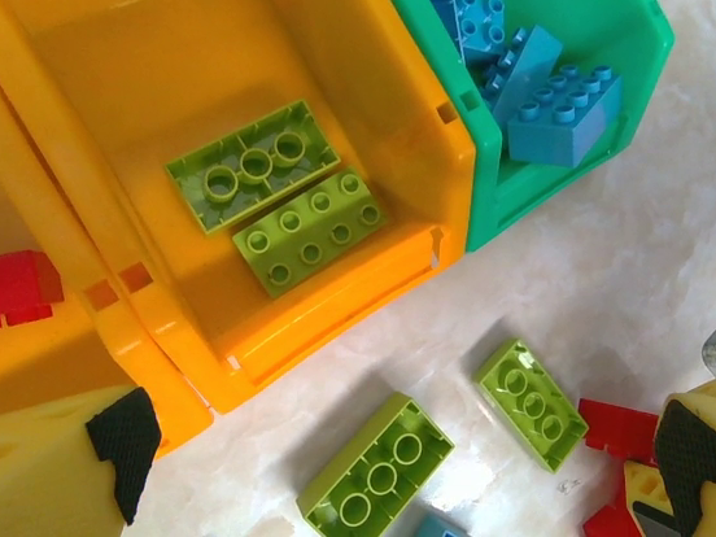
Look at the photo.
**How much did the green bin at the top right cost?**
Can't tell from the photo

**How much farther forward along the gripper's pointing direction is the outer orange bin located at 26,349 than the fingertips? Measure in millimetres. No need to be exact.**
81 millimeters

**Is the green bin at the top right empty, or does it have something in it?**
It has blue toy bricks in it.

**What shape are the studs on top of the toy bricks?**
Round

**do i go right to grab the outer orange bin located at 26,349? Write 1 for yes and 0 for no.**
0

